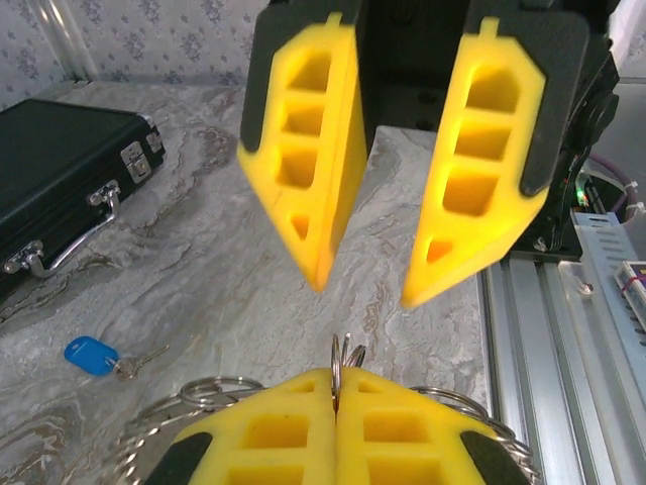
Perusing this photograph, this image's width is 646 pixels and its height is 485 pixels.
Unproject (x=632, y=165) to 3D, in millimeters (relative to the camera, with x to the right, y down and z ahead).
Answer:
(344, -88, 443)

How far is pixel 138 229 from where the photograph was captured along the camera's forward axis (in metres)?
0.407

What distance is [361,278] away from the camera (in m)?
0.347

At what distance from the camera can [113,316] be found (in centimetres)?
33.0

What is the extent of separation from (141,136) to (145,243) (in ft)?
0.409

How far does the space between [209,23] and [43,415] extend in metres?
0.631

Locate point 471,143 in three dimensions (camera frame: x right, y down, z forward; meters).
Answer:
(0.034, -0.023, 0.092)

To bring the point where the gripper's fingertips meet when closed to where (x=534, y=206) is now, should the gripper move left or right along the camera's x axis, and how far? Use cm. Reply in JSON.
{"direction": "right", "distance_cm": 4.3}

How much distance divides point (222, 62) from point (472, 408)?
688mm

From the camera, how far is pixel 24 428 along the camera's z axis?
0.267 m

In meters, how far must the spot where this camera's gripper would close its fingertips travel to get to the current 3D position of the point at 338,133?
0.061

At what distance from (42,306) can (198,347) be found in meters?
0.153

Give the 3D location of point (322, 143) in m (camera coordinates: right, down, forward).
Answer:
(-0.001, -0.024, 0.095)

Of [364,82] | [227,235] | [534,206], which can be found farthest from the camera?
[227,235]

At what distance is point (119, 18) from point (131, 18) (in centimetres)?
2.5

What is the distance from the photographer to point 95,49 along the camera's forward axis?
0.747 meters

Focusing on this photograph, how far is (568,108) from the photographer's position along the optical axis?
0.084 metres

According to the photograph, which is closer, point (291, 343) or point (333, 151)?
point (333, 151)

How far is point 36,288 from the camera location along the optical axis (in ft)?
1.165

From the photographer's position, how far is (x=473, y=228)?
0.285 ft

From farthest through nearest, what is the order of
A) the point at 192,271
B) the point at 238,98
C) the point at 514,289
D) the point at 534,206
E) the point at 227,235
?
the point at 238,98 → the point at 227,235 → the point at 192,271 → the point at 514,289 → the point at 534,206

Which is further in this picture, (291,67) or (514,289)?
(514,289)

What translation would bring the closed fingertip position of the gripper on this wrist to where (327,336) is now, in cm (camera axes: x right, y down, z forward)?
(-0.2, 3.7, 21.4)

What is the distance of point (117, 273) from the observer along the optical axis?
1.196 feet

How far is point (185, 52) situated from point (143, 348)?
602mm

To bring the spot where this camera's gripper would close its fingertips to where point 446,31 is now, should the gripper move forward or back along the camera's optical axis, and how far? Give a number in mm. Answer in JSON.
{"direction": "forward", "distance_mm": 19}

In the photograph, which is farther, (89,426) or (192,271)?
(192,271)
